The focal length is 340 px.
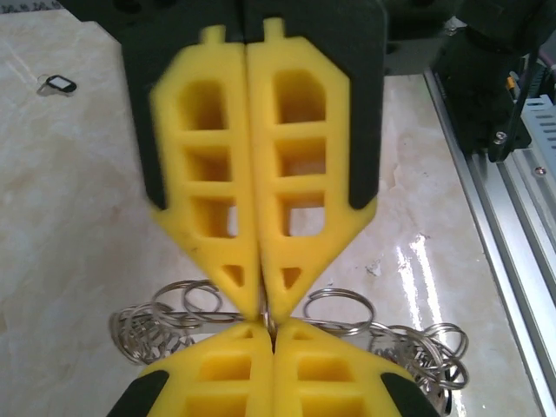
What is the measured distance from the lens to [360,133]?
0.216 ft

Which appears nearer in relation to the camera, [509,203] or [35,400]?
[35,400]

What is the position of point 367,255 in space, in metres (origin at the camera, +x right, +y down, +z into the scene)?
(0.088, 0.041, 0.316)

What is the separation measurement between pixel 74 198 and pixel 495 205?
0.44 meters

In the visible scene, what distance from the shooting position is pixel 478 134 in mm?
362

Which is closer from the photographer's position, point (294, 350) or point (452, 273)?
point (294, 350)

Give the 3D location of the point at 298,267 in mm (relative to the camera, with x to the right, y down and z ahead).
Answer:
(6, 12, 76)

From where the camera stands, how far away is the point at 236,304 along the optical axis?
0.08 metres

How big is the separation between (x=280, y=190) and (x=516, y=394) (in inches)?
11.67

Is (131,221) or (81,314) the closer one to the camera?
(81,314)

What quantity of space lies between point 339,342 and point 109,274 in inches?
11.97

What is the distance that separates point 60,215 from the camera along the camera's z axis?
361 mm

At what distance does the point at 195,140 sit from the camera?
0.234 ft

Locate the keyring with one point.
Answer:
[178,314]

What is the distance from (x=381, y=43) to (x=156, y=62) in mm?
44

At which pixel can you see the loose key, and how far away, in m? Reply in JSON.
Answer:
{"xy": [59, 84], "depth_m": 0.459}

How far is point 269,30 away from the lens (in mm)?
64

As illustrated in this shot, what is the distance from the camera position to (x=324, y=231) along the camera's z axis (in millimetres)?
73

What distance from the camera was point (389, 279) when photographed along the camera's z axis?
0.30 metres
